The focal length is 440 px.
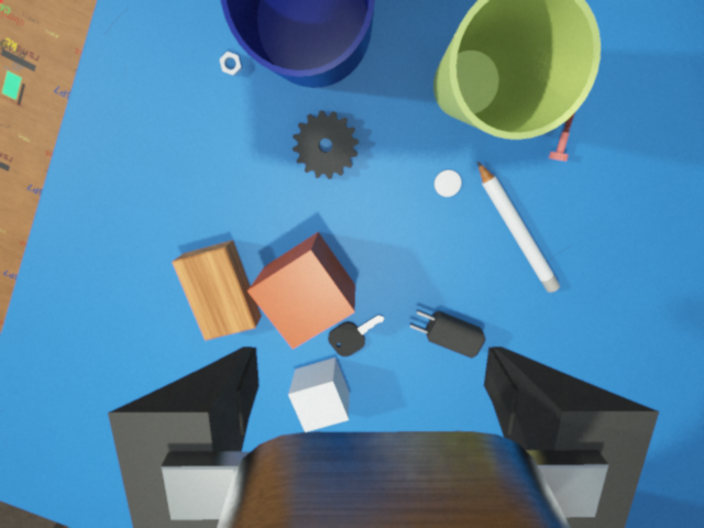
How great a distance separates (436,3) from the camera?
29.2 centimetres

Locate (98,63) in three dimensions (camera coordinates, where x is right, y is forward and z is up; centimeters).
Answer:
(-17.9, 30.7, 14.1)

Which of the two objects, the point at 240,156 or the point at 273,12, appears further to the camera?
the point at 240,156

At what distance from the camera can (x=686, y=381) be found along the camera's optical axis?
0.375 m

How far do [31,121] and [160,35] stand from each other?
105.9 cm

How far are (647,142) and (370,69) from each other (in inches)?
8.16

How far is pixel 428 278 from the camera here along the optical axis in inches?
13.82

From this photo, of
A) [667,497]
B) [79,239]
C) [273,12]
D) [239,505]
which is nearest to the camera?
[239,505]

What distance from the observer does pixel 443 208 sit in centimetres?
33.3

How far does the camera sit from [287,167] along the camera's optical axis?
12.86 inches

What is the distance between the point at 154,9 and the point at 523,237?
1.003 feet

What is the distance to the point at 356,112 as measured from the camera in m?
0.314

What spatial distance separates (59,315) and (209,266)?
0.498ft

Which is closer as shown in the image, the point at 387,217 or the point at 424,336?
the point at 387,217

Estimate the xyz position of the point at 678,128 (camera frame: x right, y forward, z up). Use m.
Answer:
(0.234, 0.312, 0.097)

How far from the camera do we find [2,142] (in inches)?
43.77

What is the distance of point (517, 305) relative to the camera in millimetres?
356
